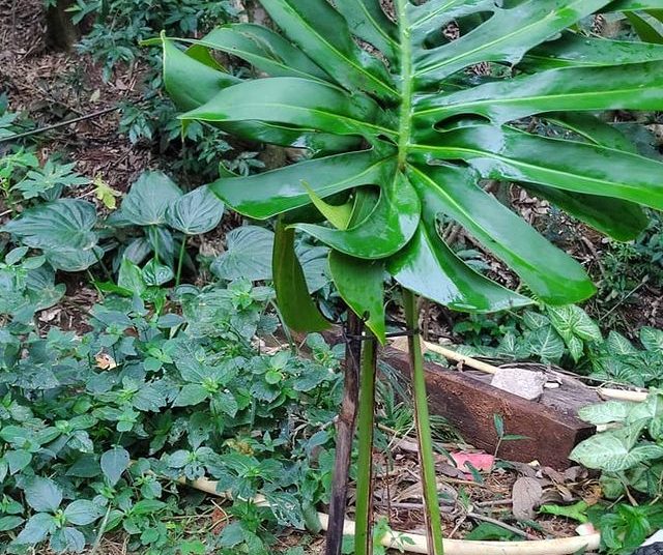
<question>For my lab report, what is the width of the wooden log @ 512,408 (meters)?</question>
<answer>The wooden log @ 512,408: about 0.147 m.</answer>
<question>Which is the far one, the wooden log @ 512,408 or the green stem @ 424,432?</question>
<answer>The more distant is the wooden log.</answer>
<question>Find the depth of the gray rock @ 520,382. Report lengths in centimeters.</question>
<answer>Around 291.1 cm.</answer>
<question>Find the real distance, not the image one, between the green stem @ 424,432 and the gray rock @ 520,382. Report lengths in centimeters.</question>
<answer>It comes to 119.9 cm.</answer>
